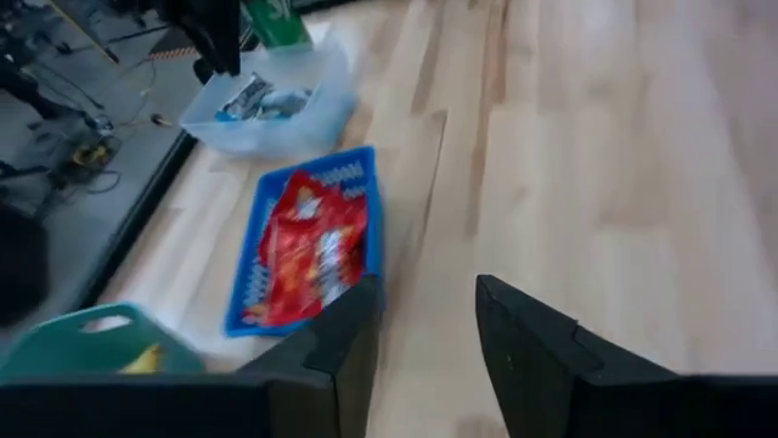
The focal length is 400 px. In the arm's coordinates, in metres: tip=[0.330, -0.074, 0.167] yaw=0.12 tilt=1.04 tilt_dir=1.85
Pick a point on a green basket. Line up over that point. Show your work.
Green basket: at (61, 348)
Spot straight below the gripper: (488, 422)
Offset right in the image: about -0.336 m
Offset up in the image: about 0.068 m
Image right, in the arm's axes = (cos(yaw), sin(yaw)) = (cos(0.12), sin(0.12)) = (0.993, 0.120)
Image up, in the arm's axes = (-sin(yaw), cos(yaw)) = (-0.120, 0.993)
Move = offset right * image right + offset up * image up = -0.336 * (0.993, 0.120) + 0.068 * (-0.120, 0.993) = (-0.342, 0.027) m
Goal = tip + move = (0.330, -0.074) + (-0.342, 0.027) = (-0.012, -0.047) m
Distance to move = sqrt((-0.342)^2 + 0.027^2) = 0.343 m
Lined up to begin with (within 0.02 m)? 0.343 >= 0.02, so no
